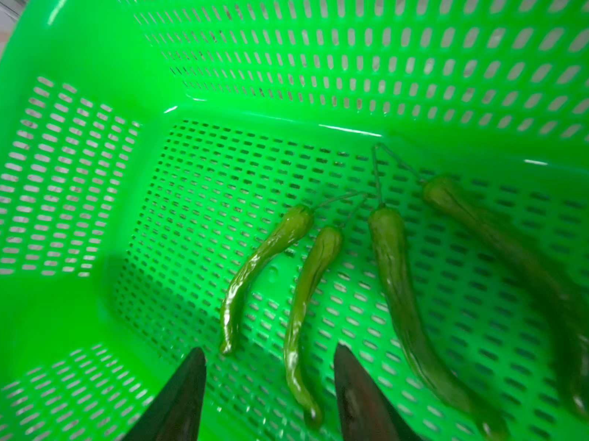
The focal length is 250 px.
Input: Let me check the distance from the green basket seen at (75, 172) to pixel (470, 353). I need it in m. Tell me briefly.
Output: Roughly 0.273 m in a straight line.
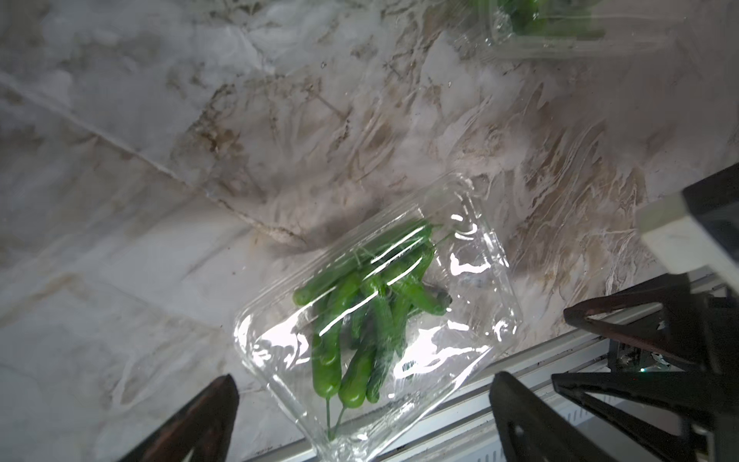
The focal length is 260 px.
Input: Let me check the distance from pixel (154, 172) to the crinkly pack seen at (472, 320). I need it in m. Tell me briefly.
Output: Roughly 0.292 m in a straight line.
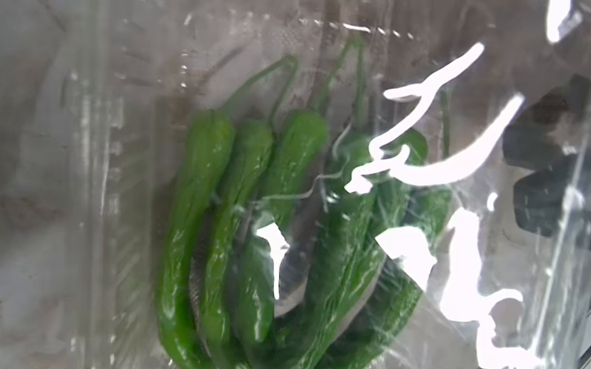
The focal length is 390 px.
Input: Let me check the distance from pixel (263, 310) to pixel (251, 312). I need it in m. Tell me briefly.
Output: Roughly 0.004 m in a straight line.
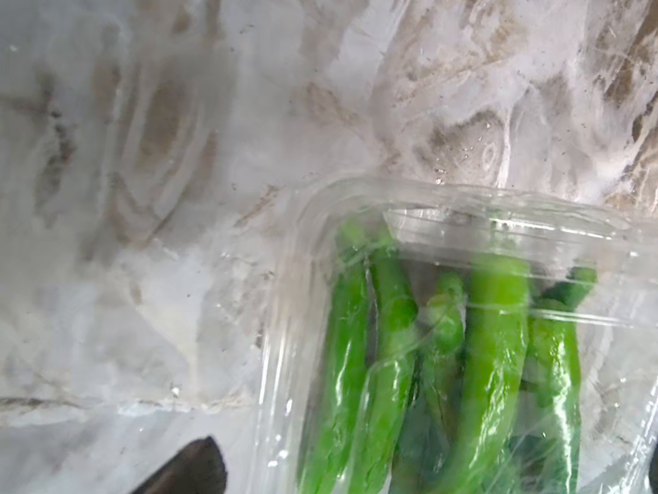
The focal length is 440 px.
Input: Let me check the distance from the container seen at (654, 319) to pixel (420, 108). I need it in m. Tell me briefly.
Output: Roughly 0.151 m in a straight line.
